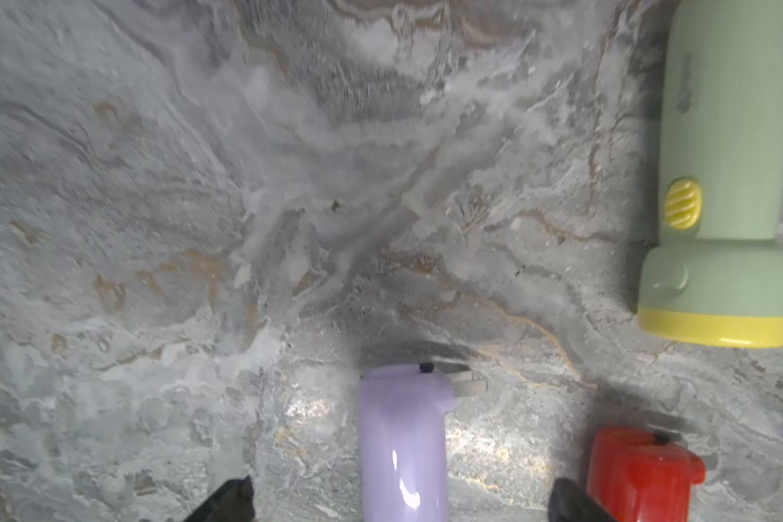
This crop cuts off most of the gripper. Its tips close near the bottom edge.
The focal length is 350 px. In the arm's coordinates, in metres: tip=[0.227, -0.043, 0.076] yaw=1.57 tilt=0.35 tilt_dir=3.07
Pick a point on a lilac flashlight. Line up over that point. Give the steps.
Lilac flashlight: pixel (403, 494)
Spot straight below the gripper: (397, 431)
Offset right in the picture ≈ 0.003 m
Offset up in the picture ≈ -0.024 m
Picture right, in the arm's axes = (cos(yaw), sin(yaw)) = (cos(1.57), sin(1.57)) = (0.001, 1.000)
Picture up, in the arm's axes = (-sin(yaw), cos(yaw)) = (-1.000, 0.001)
Move = offset right · picture right + offset up · picture up = 0.003 · (0.001, 1.000) + (-0.024) · (-1.000, 0.001) = (0.024, 0.003) m
Target = tip + move = (0.227, -0.043) + (0.024, 0.003) = (0.251, -0.040) m
Length of the move = √(0.024² + 0.003²) = 0.024 m
Lined up to begin with (within 0.02 m)? 0.024 ≥ 0.02, so no
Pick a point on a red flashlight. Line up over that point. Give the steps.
Red flashlight: pixel (642, 483)
Spot straight below the gripper: (397, 431)
Offset right in the picture ≈ 0.099 m
Offset up in the picture ≈ -0.025 m
Picture right, in the arm's axes = (cos(yaw), sin(yaw)) = (cos(1.57), sin(1.57)) = (0.001, 1.000)
Picture up, in the arm's axes = (-sin(yaw), cos(yaw)) = (-1.000, 0.001)
Move = offset right · picture right + offset up · picture up = 0.099 · (0.001, 1.000) + (-0.025) · (-1.000, 0.001) = (0.025, 0.099) m
Target = tip + move = (0.227, -0.043) + (0.025, 0.099) = (0.252, 0.056) m
Length of the move = √(0.025² + 0.099²) = 0.102 m
Lined up to begin with (within 0.02 m)? 0.102 ≥ 0.02, so no
